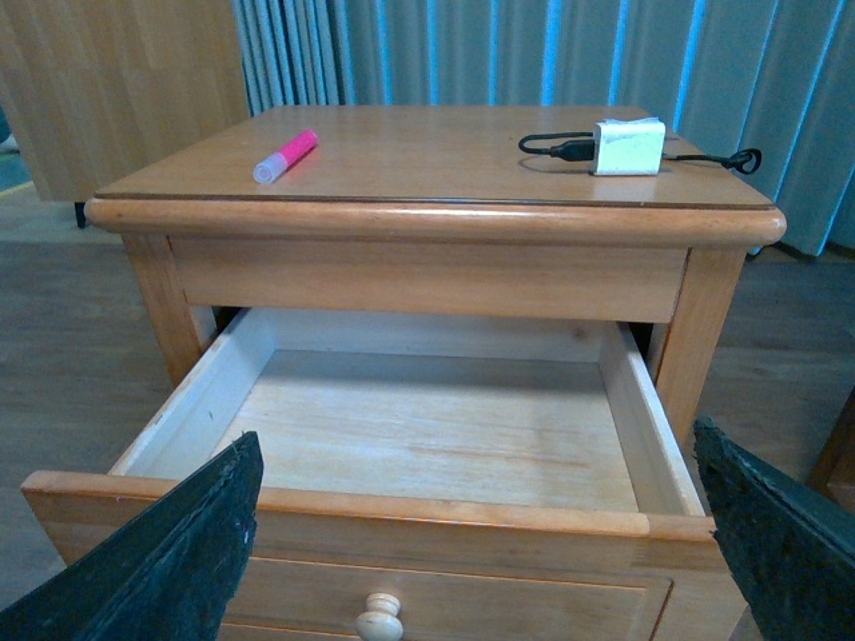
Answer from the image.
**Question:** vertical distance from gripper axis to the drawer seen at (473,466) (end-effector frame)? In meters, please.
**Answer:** 0.237 m down

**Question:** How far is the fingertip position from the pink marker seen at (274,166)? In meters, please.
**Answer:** 0.353 m

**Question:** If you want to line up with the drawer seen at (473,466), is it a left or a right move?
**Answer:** Right

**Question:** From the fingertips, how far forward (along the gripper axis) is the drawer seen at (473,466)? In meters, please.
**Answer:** 0.233 m

